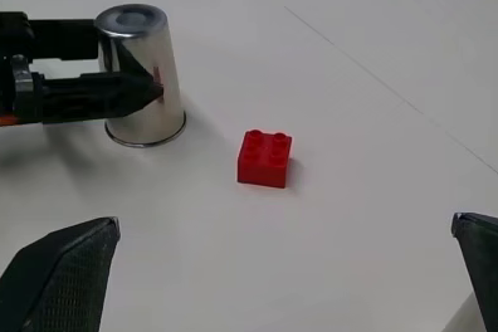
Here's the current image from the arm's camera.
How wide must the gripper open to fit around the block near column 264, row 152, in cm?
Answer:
3.1 centimeters
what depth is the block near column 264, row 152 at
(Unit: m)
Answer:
0.320 meters
